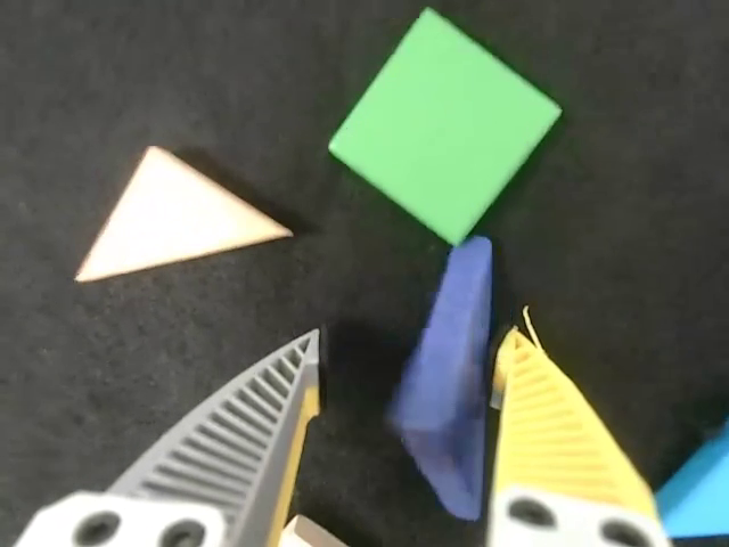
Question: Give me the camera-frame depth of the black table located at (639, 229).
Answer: Around 108mm.

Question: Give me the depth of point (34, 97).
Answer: Around 117mm.

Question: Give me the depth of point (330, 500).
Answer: Around 122mm.

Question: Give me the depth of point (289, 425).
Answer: Around 96mm.

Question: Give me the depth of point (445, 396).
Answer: Around 104mm.

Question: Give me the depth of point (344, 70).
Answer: Around 112mm.

